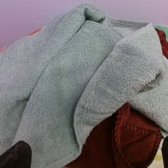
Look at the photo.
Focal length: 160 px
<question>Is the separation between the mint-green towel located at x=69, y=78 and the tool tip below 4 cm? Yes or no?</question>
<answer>no</answer>
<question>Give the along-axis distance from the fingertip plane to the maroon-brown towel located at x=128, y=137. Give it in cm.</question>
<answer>4.6</answer>
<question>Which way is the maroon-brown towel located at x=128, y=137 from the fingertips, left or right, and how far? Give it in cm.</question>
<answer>3.3 to the right</answer>
